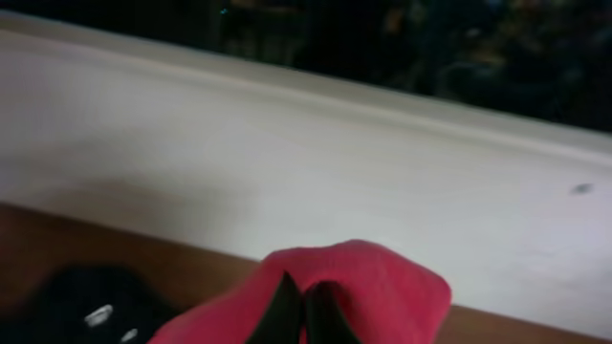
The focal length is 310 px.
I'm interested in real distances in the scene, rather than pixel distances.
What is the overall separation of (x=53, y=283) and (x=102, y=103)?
301 millimetres

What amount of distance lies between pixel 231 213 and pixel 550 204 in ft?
1.639

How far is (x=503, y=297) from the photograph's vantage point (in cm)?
59.1

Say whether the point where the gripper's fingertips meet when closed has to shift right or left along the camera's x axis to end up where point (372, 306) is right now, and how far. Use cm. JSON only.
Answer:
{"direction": "right", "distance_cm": 2.3}

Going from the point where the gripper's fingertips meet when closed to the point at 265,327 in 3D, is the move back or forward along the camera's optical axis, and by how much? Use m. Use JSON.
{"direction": "back", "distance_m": 0.035}

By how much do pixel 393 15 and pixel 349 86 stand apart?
0.436 feet

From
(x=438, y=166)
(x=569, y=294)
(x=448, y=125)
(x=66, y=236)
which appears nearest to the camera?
(x=448, y=125)

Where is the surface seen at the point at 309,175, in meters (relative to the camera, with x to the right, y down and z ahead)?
(0.004, 0.004, 0.476)

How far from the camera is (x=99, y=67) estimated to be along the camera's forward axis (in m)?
0.418

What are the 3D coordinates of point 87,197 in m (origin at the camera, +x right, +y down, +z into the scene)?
(-0.426, 0.048, 0.597)

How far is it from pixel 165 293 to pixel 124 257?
120mm

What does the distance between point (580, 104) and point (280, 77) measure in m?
0.436

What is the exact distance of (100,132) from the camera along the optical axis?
1.602ft

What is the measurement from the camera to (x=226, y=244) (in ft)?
2.039

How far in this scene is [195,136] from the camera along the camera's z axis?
46.4 cm

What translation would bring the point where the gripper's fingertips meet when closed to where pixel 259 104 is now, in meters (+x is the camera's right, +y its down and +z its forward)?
(-0.062, -0.125, 0.320)

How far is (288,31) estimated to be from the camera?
1.489 feet

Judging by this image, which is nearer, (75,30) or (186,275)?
(75,30)

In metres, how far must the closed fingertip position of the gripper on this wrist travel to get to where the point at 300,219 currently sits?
0.449

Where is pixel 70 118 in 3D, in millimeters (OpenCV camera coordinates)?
(-369, -85, 479)

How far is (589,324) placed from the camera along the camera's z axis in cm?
60.3

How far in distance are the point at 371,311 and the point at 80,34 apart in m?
0.513

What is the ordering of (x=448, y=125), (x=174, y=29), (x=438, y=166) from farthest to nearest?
(x=174, y=29)
(x=438, y=166)
(x=448, y=125)

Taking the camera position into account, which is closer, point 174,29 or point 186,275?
point 174,29

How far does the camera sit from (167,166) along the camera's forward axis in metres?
0.512

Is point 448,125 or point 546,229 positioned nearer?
point 448,125

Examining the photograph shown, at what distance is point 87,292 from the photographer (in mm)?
499
